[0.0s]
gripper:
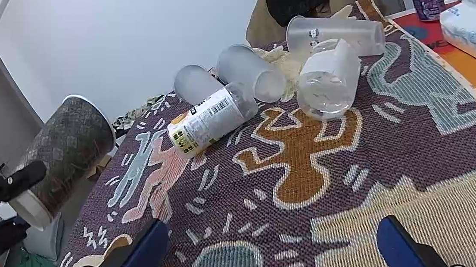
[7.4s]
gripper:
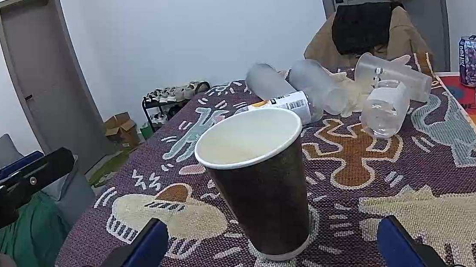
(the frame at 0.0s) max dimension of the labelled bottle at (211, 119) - 12 centimetres
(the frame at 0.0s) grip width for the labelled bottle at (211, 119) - 6 centimetres
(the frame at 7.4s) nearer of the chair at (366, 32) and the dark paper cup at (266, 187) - the dark paper cup
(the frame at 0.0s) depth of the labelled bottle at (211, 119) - 36 centimetres
